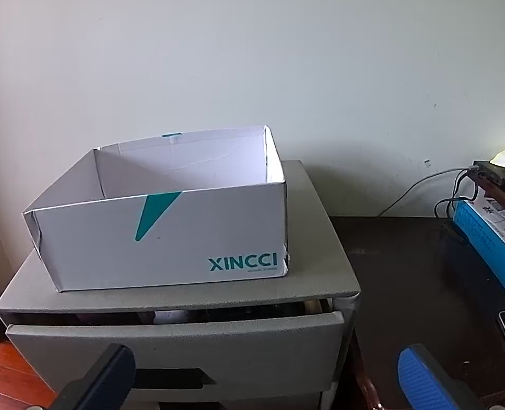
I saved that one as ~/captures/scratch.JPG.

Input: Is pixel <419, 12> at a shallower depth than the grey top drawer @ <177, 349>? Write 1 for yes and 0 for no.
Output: 0
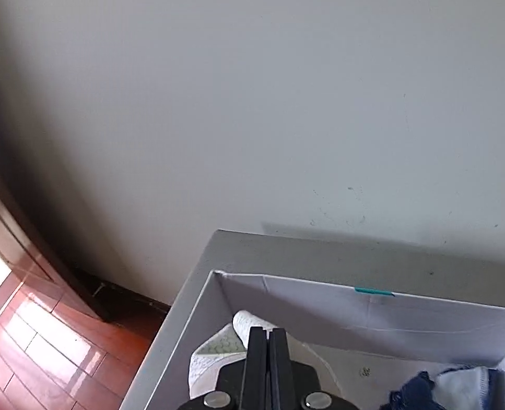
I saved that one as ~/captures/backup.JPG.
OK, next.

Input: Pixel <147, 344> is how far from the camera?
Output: approx. 101 cm
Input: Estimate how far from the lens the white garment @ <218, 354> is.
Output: approx. 13 cm
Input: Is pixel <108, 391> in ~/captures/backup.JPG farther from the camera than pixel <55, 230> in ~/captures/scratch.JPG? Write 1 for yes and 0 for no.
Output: 1
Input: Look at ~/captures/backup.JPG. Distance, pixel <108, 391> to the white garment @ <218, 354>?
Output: approx. 109 cm
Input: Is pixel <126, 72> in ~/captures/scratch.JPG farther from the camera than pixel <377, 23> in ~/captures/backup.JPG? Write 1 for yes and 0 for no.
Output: 1
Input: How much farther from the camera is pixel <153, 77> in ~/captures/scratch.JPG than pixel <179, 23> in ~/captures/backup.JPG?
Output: 30 cm
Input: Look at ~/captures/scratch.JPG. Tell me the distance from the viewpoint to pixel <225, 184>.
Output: approx. 54 cm
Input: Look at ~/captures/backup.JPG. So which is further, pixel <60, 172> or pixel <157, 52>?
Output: pixel <60, 172>
